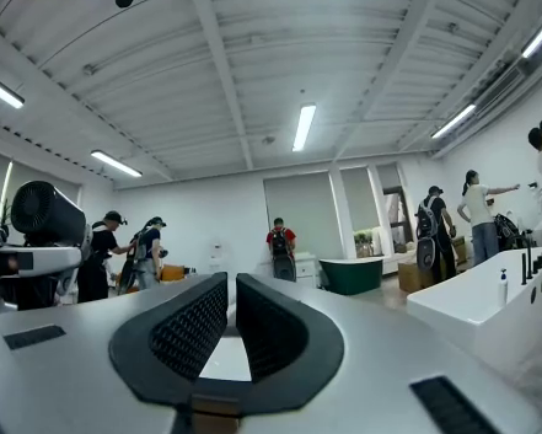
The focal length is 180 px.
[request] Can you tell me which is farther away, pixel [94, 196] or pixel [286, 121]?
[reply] pixel [94, 196]
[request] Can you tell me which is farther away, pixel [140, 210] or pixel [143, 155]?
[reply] pixel [140, 210]
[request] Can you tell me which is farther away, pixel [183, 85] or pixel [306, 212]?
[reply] pixel [306, 212]
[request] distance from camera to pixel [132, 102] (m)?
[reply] about 1.52 m
